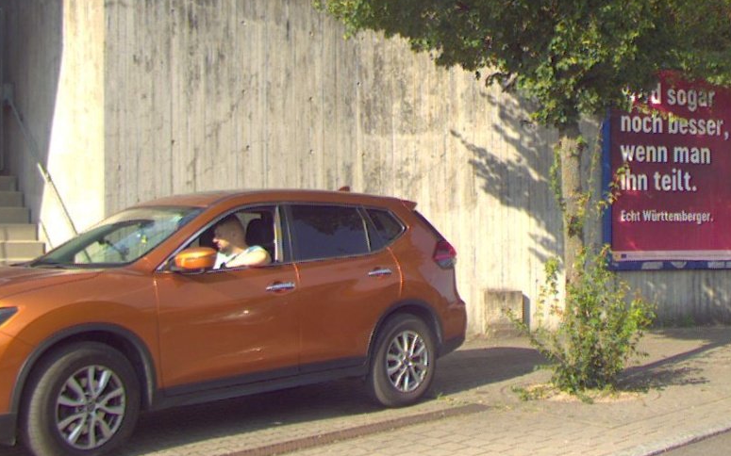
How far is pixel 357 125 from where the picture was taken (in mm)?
11412

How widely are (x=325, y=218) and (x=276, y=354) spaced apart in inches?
96.1

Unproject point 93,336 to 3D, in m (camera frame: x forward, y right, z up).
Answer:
(5.61, -1.60, -0.62)

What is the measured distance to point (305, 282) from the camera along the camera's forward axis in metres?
6.70

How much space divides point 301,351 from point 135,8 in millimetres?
4741

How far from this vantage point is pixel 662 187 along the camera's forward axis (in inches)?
493

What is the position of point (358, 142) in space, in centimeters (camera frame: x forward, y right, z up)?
(1142, -8, 100)

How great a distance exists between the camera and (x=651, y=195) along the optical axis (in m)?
12.5

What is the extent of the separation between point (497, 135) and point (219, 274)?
257 inches

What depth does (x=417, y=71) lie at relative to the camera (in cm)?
1174

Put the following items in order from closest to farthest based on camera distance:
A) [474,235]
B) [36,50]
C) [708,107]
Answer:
[36,50], [474,235], [708,107]

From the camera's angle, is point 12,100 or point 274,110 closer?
point 274,110

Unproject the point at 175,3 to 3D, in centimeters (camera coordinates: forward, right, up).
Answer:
(1000, -201, 230)

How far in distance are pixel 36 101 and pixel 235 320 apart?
20.1 feet

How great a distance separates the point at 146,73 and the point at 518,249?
16.9 feet

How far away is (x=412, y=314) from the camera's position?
24.4 ft

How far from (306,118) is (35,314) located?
6.01m

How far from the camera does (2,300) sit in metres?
5.32

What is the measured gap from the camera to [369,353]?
707 cm

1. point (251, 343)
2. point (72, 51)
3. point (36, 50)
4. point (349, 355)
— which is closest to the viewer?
point (251, 343)

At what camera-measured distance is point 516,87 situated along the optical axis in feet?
26.9

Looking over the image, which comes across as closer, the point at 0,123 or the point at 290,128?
the point at 290,128

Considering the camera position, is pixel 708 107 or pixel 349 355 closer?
pixel 349 355
